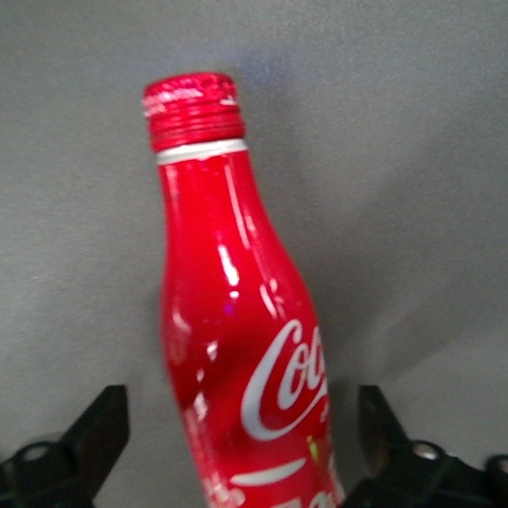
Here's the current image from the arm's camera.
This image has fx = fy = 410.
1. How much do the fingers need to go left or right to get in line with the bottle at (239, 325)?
0.1 inches right.
